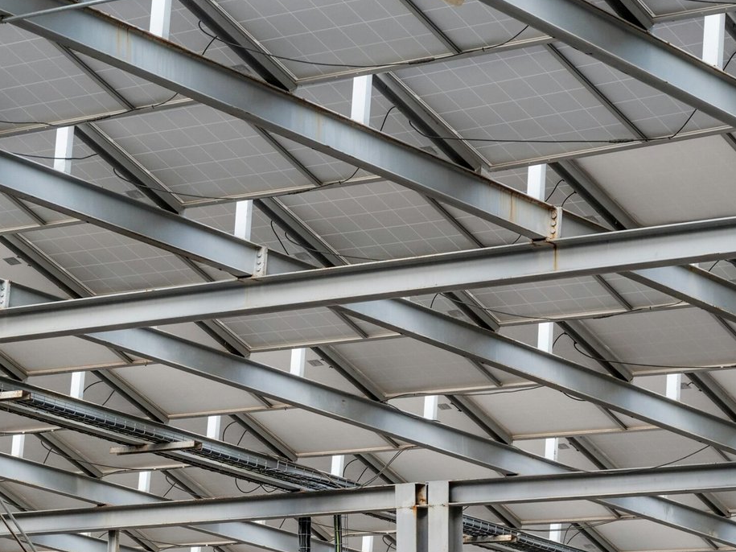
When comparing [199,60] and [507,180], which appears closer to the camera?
[199,60]

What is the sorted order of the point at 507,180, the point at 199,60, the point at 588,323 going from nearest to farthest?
the point at 199,60 → the point at 507,180 → the point at 588,323

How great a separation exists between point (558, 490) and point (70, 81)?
10.4m

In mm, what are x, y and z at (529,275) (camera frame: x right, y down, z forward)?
(1563, -3, 17325)

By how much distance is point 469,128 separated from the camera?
17.1 m

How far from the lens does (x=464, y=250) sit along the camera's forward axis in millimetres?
17891

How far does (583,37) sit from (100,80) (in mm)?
5039

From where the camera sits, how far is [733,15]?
15171mm

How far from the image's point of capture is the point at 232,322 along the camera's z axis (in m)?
22.5

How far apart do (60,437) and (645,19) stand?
15.4 m

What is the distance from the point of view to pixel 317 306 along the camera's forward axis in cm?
1837

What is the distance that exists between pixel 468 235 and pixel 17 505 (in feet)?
46.1

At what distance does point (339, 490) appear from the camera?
25.3 meters

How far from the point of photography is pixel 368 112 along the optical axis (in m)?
16.3

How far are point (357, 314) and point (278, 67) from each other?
4921 millimetres

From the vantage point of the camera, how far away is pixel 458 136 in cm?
1721

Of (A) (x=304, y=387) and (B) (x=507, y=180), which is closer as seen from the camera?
(B) (x=507, y=180)

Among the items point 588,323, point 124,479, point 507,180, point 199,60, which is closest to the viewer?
point 199,60

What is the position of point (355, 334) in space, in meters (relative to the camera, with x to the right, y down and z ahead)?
(-0.15, 0.73, 22.42)

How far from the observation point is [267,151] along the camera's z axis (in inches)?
701

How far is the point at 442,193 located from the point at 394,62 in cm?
164

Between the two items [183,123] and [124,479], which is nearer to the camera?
[183,123]

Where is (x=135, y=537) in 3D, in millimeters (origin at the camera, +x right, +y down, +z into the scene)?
(-4369, 4907, 33338)
